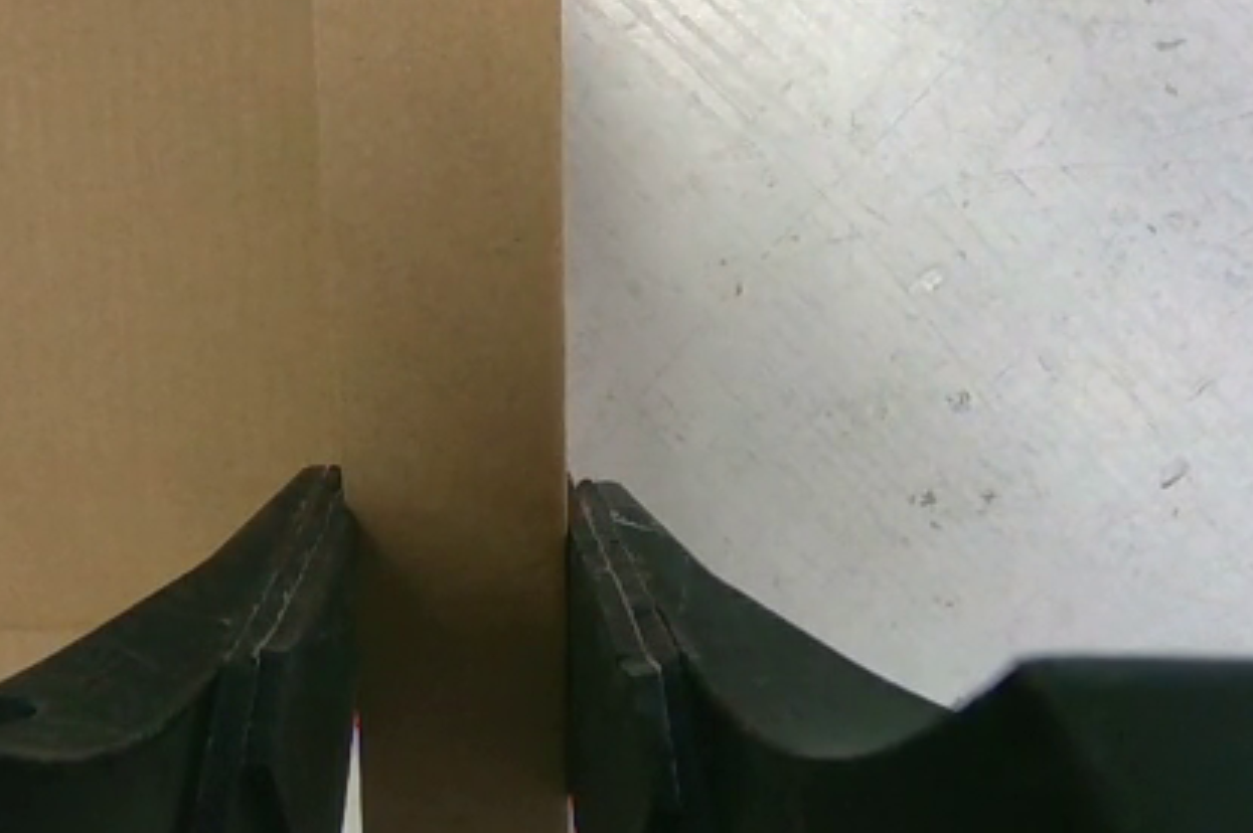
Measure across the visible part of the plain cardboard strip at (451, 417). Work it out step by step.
True size ≈ 2.3 cm
Edges: (339, 420), (562, 416)
Size in the image = √((562 − 339)² + (420 − 416)²) = 223 px
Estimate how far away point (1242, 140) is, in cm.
18.6
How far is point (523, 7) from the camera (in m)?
0.113
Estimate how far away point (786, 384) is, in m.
0.200
